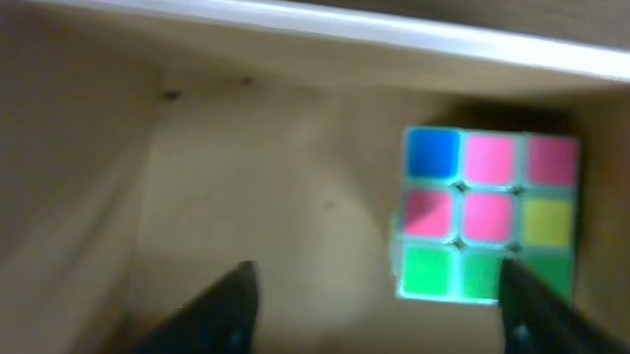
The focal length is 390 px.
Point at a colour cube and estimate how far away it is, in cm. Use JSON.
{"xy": [487, 207], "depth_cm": 12.2}
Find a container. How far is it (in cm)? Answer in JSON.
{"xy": [203, 111], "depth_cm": 18.7}
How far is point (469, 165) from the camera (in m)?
0.123
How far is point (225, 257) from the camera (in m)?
0.185
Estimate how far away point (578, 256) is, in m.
0.125
